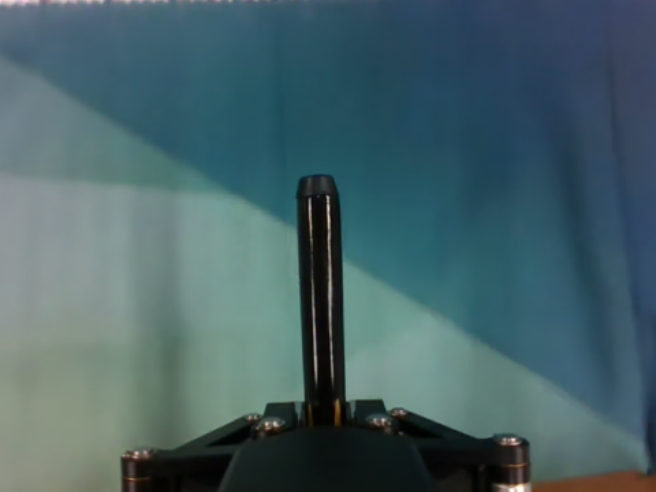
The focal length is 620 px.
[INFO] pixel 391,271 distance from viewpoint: 36.3cm
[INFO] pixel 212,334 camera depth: 35.3cm
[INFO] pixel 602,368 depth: 36.0cm
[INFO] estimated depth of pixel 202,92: 37.3cm
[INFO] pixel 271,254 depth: 36.1cm
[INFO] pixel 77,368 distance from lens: 34.6cm
